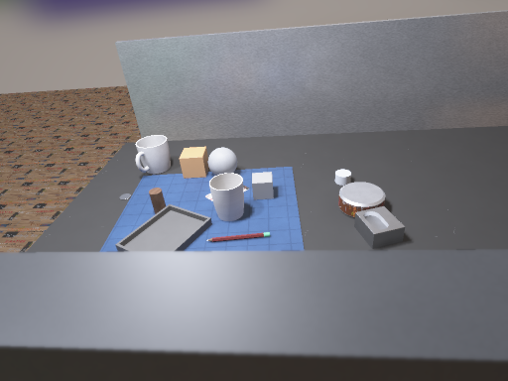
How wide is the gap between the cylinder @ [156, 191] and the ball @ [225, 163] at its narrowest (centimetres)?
14 cm.
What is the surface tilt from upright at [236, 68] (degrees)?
0°.
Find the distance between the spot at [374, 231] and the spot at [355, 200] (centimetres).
9 cm.
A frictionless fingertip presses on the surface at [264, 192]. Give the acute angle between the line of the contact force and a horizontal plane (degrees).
0°.
